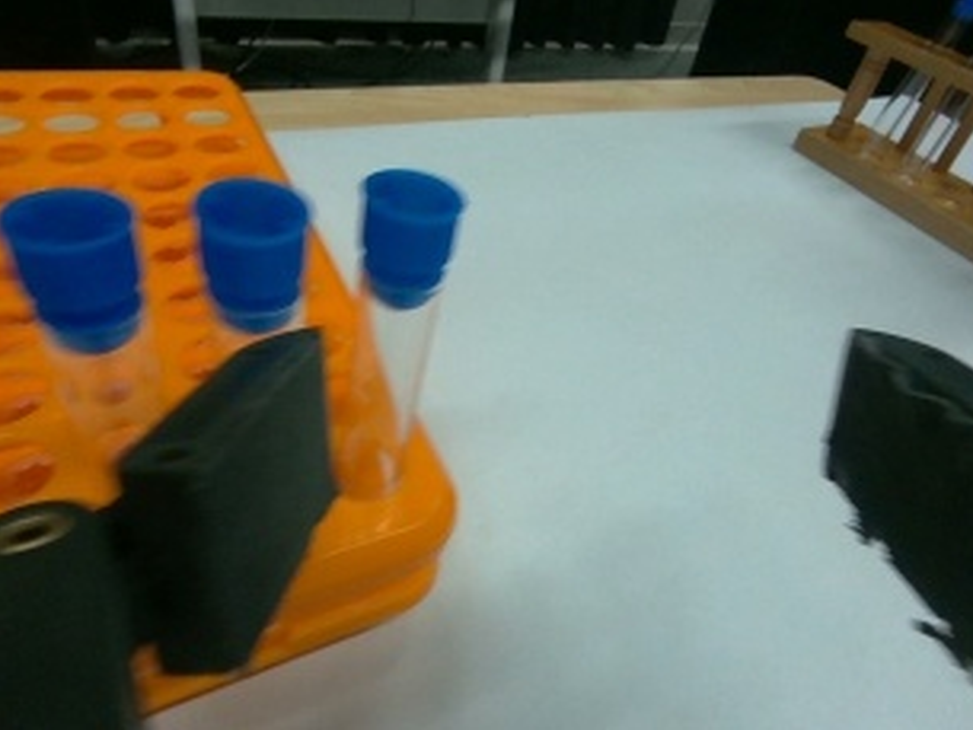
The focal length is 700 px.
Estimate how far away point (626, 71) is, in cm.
243.3
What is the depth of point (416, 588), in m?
0.17
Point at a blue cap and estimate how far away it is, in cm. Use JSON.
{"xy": [62, 227], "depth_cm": 9.4}
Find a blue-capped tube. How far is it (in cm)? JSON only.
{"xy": [409, 199], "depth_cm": 11.0}
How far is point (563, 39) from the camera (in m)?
2.44
